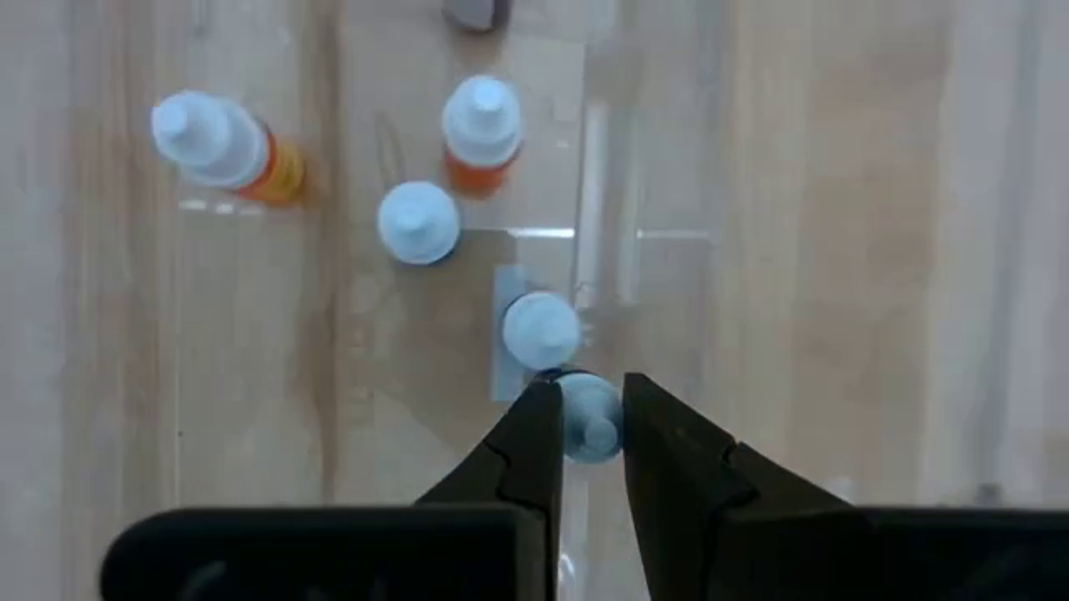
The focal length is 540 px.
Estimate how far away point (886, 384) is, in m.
0.173
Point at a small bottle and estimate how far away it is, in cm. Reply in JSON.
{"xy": [221, 144], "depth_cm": 10.2}
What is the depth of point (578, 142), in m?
0.156
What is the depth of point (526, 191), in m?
0.154
